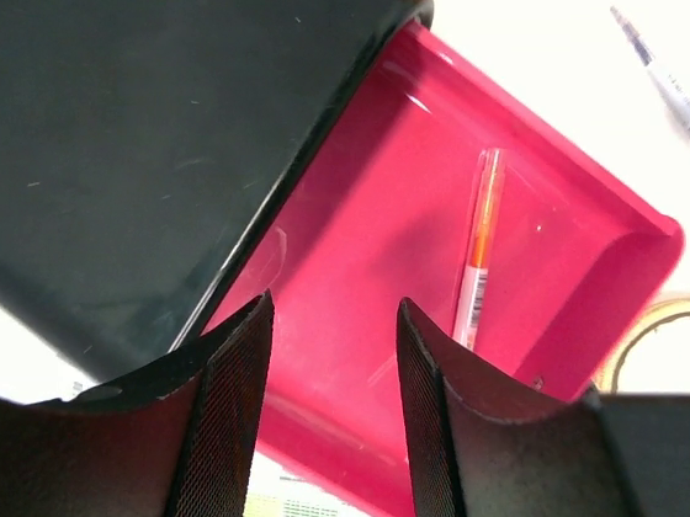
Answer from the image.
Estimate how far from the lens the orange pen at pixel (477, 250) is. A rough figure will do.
0.21 m
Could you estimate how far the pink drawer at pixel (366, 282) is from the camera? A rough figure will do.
0.21 m
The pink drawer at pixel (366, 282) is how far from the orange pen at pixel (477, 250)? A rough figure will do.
0.05 m
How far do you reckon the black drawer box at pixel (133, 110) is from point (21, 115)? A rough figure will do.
0.04 m
